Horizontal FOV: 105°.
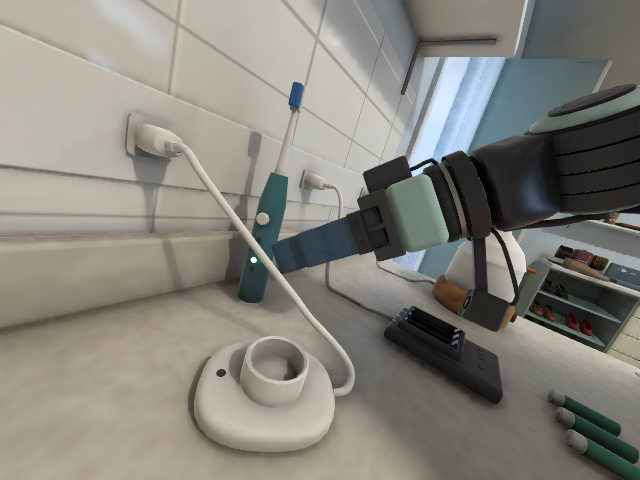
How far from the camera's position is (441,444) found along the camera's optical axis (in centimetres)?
17.0

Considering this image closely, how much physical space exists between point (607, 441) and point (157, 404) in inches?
13.86

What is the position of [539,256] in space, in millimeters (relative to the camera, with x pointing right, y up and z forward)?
(2459, -185, 2741)

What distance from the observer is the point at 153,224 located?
220 millimetres

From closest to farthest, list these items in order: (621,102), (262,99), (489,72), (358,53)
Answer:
(621,102) < (262,99) < (358,53) < (489,72)

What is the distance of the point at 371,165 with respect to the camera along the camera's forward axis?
20.96 inches

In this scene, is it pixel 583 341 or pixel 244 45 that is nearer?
pixel 244 45

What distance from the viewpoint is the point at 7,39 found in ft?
0.416

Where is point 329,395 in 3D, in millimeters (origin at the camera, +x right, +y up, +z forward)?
(6, -105, 165)

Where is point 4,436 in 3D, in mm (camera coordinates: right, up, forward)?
(-143, -89, 111)

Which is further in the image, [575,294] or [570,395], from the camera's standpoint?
[575,294]

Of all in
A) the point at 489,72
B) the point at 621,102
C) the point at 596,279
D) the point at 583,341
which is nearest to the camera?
the point at 621,102

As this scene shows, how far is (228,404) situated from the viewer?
140mm

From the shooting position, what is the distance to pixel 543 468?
0.575 feet

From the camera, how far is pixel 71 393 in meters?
0.135

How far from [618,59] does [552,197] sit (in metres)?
2.913

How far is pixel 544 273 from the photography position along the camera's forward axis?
2339 millimetres

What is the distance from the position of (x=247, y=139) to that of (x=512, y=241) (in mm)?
421

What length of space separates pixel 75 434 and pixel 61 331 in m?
0.084

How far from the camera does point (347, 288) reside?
0.380 m

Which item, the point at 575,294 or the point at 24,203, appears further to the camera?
the point at 575,294

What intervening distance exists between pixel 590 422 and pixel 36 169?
0.492 metres

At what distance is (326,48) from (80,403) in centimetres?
39.6
